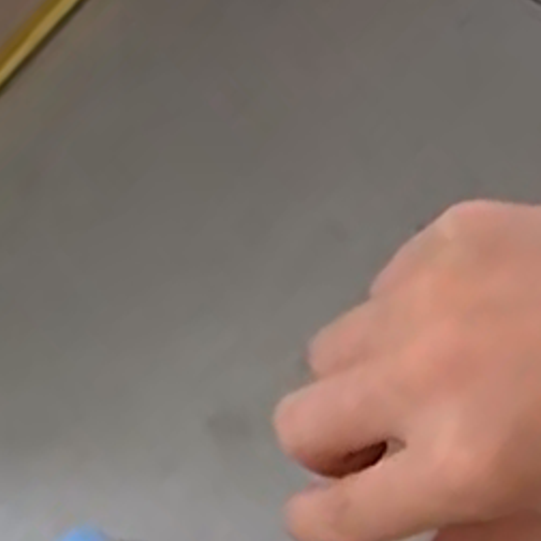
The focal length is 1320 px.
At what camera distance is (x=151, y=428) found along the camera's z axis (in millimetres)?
484

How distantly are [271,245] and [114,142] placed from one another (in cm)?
7.7

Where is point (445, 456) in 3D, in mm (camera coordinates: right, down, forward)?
(37, 39, 276)

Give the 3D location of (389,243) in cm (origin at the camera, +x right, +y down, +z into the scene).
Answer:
(4.6, -1.0, 51.6)

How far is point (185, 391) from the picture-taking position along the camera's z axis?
0.49m

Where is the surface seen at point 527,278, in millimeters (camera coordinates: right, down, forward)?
(55, 2, 286)

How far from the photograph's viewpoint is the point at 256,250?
1.693 feet

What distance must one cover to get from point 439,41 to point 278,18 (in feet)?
0.22

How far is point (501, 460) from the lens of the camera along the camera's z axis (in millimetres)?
272

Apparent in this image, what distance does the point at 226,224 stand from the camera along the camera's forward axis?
51.9 cm

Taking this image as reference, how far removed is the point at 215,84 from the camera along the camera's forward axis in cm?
54.1

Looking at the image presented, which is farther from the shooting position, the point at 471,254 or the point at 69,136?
the point at 69,136

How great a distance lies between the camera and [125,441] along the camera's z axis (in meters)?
0.48

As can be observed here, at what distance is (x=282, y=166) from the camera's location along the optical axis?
534mm

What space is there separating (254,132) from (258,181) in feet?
0.07

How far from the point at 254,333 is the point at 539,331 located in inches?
9.21

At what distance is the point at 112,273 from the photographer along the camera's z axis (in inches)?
20.07

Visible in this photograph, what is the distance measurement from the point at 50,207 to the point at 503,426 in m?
0.28

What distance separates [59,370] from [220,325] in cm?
6.4
